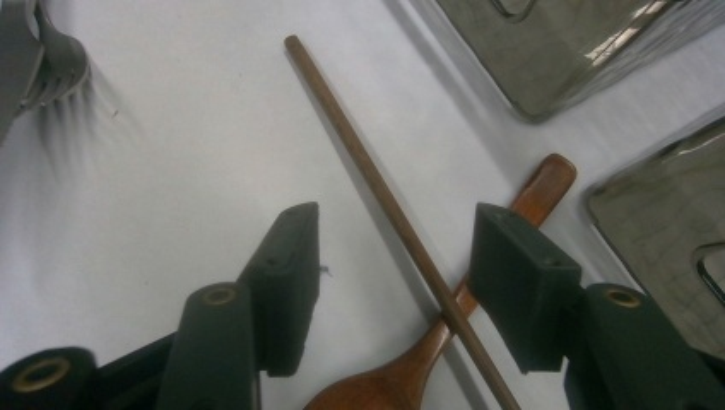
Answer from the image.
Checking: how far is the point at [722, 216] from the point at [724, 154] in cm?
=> A straight line from the point at [722, 216] to the point at [724, 154] would be 2.0cm long.
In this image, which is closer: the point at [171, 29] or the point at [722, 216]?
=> Looking at the point at [171, 29] and the point at [722, 216], the camera sits closer to the point at [722, 216].
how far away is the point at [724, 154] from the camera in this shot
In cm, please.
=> The photo places the point at [724, 154] at a depth of 10.4cm.
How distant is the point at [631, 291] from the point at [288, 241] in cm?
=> The 3D distance between the point at [288, 241] and the point at [631, 291] comes to 6.6cm.
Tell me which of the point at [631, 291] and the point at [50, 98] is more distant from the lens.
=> Out of the point at [631, 291] and the point at [50, 98], the one further from the camera is the point at [50, 98].
